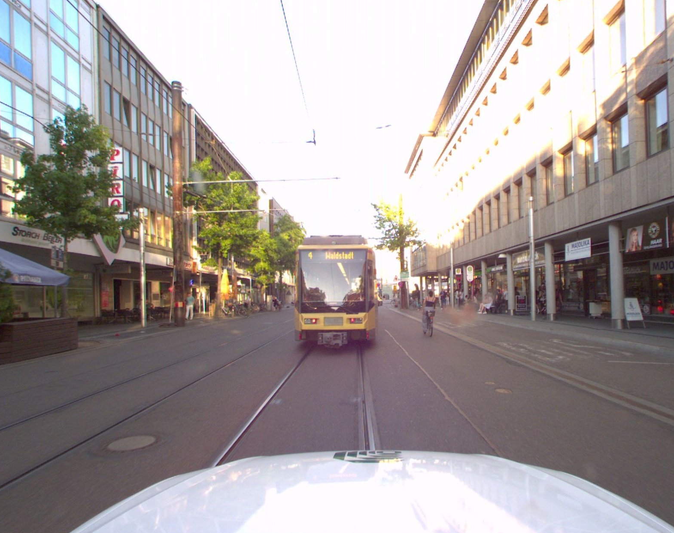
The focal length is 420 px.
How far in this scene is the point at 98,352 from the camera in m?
12.7

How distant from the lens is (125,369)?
32.0 feet

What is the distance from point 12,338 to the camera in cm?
1084

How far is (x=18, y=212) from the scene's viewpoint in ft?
49.6

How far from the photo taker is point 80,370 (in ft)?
31.3

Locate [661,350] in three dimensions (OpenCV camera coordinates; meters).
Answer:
(7.55, 1.92, 9.09)

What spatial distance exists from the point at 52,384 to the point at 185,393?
310 centimetres

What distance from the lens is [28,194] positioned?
14543mm

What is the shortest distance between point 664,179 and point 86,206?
17.6 metres

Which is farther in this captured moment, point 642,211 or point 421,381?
point 642,211

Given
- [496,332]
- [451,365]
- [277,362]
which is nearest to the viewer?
[451,365]

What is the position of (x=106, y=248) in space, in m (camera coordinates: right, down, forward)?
(-10.18, -0.73, 19.34)

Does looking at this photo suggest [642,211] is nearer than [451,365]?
No

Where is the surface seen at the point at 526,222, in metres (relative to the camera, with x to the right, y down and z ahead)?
(9.94, -2.23, 21.37)

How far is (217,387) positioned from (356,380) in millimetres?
2463

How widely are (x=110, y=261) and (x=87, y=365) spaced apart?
10.4 meters

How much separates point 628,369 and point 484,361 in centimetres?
281

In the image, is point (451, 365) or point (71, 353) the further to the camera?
point (71, 353)

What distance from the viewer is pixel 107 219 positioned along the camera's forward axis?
16673 millimetres

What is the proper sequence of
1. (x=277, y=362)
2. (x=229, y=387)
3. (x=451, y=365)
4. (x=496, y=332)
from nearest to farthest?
(x=229, y=387) < (x=451, y=365) < (x=277, y=362) < (x=496, y=332)

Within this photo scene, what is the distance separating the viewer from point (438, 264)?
44.0 meters

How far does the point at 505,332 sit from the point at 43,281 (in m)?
15.2

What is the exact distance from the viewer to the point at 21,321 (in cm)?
1299
